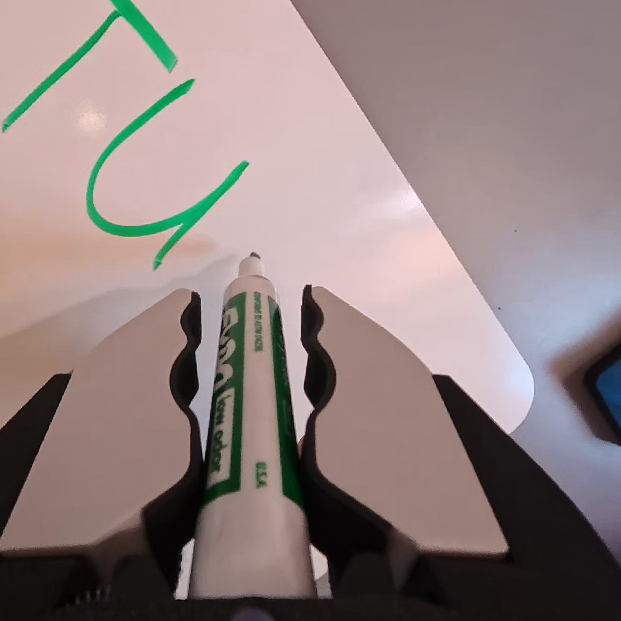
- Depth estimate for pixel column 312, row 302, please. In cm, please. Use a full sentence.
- The estimated depth of pixel column 312, row 302 from the camera is 11.9 cm.
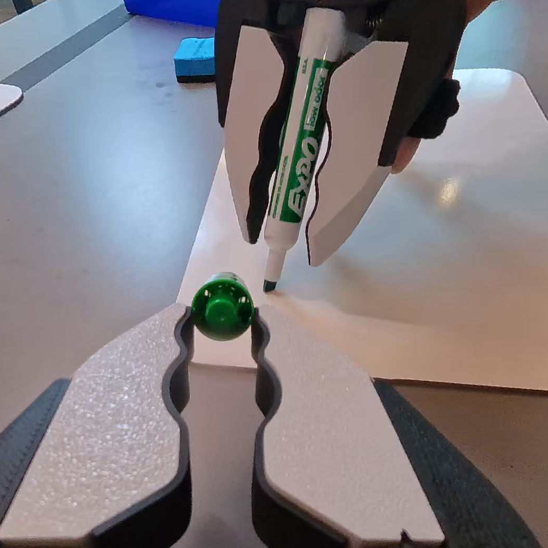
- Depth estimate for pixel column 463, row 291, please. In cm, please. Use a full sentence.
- The estimated depth of pixel column 463, row 291 from the camera is 22.9 cm.
